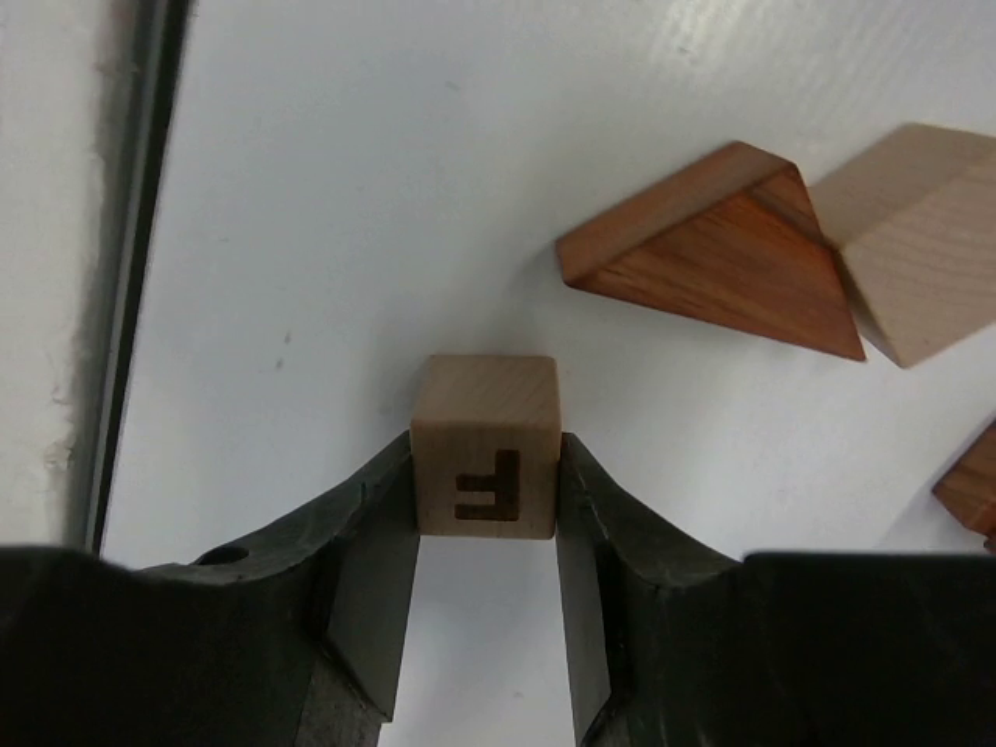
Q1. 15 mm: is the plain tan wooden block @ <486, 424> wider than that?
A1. yes

